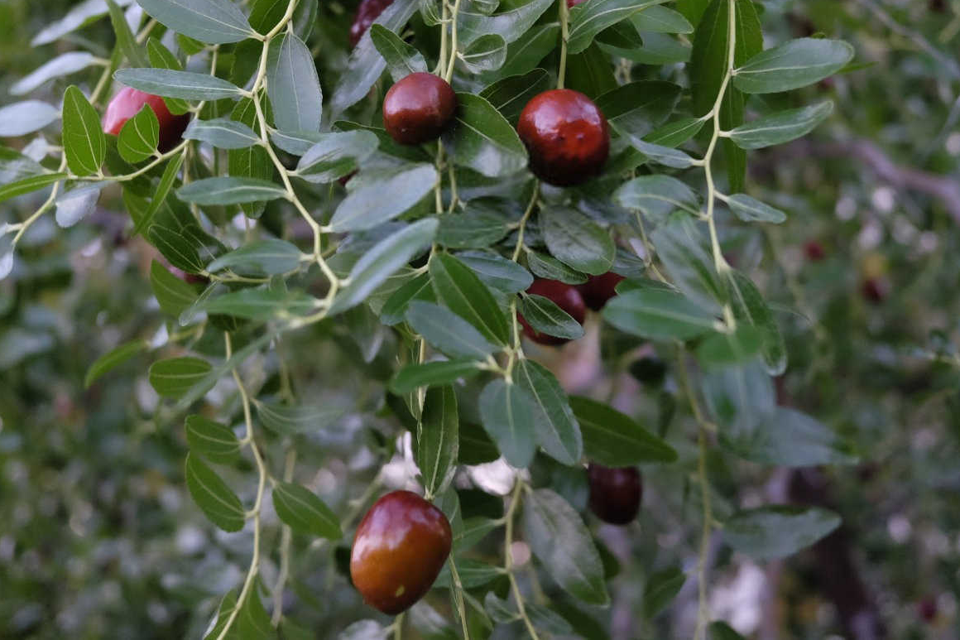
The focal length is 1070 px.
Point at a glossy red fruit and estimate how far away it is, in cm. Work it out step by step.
Location: (399, 551)
Edge pixels: (376, 608), (420, 498)
Span in pixels = sqrt((420 - 376)**2 + (608 - 498)**2) = 118 px
True span ~ 2.7 cm
Depth = focal length * true span / span in pixels = 1070 * 2.7 / 118 = 24.5 cm
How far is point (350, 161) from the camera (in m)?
0.224
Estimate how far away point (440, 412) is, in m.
0.239
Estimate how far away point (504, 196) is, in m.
0.252
